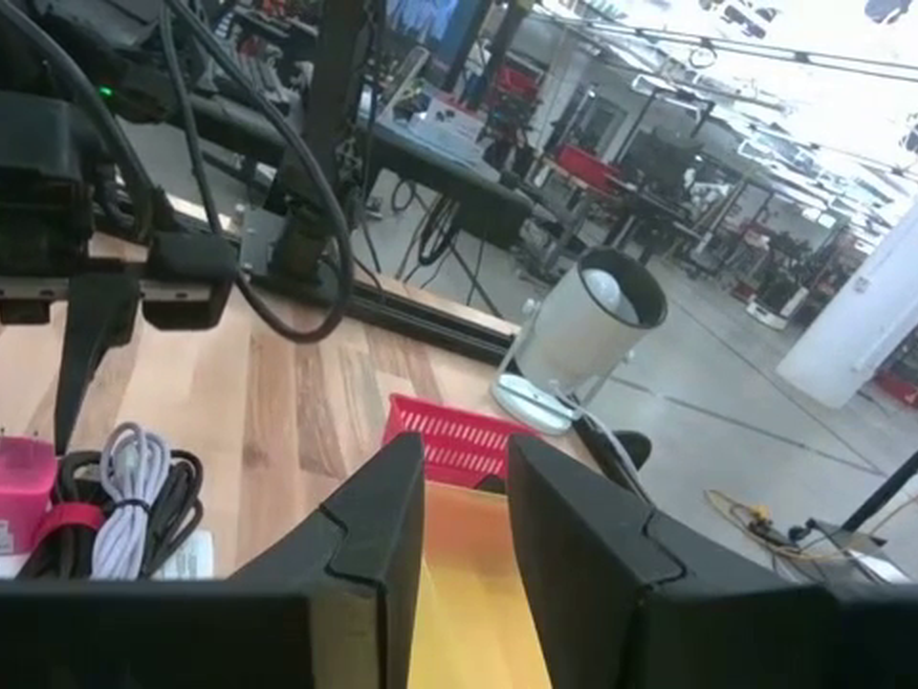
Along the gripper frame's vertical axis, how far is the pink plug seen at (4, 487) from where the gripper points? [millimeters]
86 millimeters down
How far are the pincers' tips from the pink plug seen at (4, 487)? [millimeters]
about 231 millimeters
